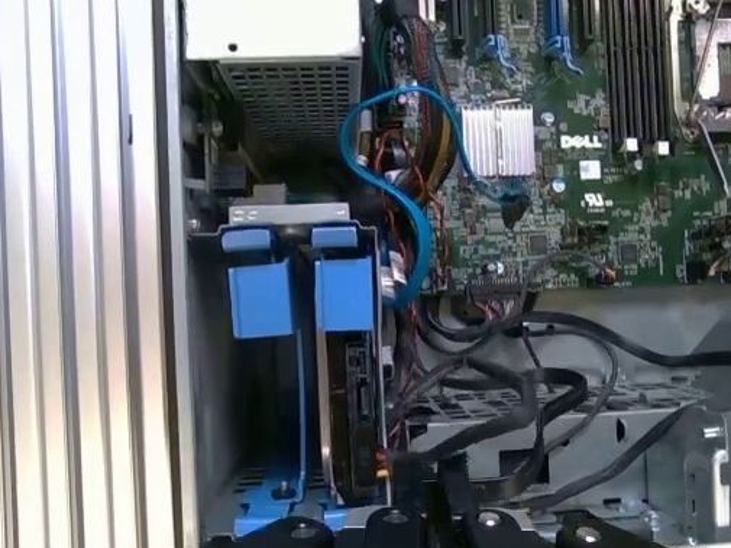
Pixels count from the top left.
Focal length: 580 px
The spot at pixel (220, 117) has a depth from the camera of 23.9 centimetres.
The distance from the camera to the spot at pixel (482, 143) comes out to 35.0 centimetres.
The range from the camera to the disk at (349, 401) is 21.4 centimetres.
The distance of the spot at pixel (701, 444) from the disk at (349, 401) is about 14.3 centimetres.
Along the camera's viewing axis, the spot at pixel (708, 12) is 36.8 centimetres out.
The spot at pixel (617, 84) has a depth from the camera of 36.1 centimetres.
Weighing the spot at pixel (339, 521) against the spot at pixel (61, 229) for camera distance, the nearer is the spot at pixel (339, 521).
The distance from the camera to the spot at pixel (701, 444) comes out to 22.1 centimetres.
